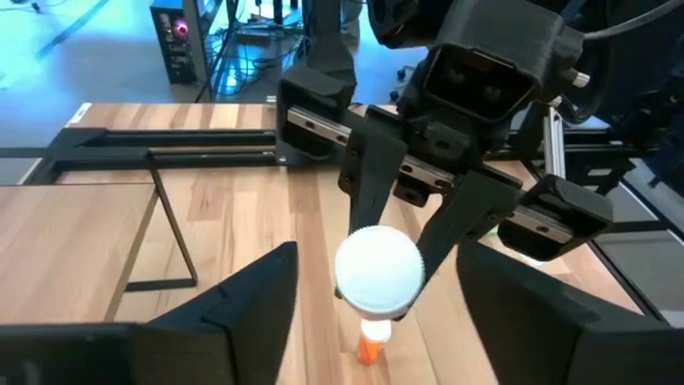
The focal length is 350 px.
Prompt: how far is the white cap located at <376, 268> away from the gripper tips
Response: 0.4in

